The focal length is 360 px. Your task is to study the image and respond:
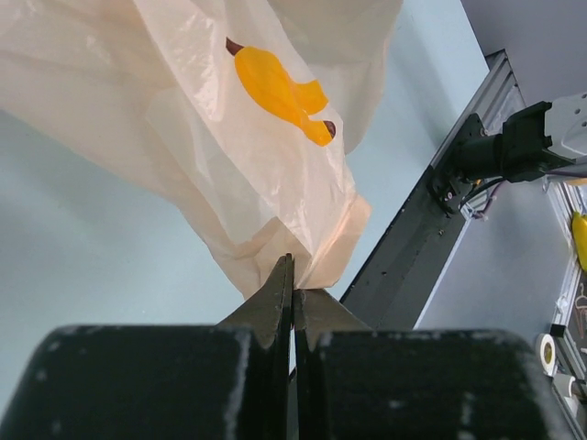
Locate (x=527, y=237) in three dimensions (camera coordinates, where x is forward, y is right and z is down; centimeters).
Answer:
(70.6, 46.0, 3.0)

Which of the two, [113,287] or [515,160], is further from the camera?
[515,160]

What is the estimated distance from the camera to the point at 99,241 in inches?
10.17

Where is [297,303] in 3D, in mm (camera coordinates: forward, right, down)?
(97, 0, 22)

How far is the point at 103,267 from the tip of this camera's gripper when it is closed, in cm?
17.7

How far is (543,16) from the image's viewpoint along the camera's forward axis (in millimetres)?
630

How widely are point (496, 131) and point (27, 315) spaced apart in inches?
28.40

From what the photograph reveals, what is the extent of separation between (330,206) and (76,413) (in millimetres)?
106

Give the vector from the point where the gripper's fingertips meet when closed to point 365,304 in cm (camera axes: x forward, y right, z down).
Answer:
(26.8, 8.2, 7.8)

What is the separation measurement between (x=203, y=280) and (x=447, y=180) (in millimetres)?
392

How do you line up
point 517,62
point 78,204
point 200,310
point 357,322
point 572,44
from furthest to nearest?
1. point 517,62
2. point 572,44
3. point 200,310
4. point 78,204
5. point 357,322

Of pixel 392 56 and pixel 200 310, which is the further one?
pixel 392 56

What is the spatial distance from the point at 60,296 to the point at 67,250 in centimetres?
3.1

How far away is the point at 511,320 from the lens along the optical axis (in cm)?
64.0

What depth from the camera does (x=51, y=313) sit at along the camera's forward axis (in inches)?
9.36

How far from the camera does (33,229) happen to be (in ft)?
0.772

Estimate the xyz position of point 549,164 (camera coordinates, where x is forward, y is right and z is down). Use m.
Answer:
(0.448, 0.320, -0.074)

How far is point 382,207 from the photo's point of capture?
0.450m

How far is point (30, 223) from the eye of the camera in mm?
235

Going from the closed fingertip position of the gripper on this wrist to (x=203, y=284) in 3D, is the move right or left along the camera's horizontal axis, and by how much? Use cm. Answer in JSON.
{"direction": "left", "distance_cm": 7.7}

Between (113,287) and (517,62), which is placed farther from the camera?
(517,62)

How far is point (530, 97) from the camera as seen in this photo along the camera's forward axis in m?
0.731

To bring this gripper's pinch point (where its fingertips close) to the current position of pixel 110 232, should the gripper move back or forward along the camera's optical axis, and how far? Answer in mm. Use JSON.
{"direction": "forward", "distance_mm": 113}

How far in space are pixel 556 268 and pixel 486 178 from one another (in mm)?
373

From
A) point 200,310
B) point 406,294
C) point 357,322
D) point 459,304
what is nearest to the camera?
point 357,322

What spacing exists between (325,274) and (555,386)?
86.3 centimetres

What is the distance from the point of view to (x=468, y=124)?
0.579 metres
